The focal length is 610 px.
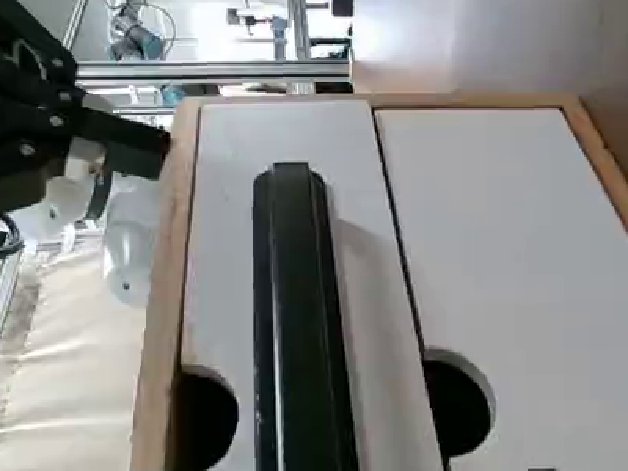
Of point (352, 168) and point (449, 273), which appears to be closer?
point (449, 273)

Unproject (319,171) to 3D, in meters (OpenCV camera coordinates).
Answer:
(0.003, -0.028, 0.272)

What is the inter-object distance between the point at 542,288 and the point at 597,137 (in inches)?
4.11

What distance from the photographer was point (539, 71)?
361mm

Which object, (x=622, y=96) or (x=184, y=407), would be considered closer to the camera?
(x=184, y=407)

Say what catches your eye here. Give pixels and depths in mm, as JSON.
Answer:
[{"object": "handle", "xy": [306, 399], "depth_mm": 163}, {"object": "drawer", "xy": [226, 306], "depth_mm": 222}]

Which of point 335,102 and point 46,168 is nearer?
point 46,168

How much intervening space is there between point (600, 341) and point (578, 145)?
11.4cm

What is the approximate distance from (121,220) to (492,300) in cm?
64.5

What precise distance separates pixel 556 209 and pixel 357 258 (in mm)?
91

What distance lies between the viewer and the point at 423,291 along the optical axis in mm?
225

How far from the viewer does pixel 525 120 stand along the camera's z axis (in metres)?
0.297

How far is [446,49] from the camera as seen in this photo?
1.879ft

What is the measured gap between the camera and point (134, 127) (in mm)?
280

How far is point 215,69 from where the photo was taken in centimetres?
153.0

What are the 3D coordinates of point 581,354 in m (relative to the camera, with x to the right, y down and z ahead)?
(0.094, 0.042, 0.204)

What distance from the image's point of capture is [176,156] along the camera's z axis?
10.86 inches

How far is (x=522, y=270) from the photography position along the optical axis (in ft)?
0.756
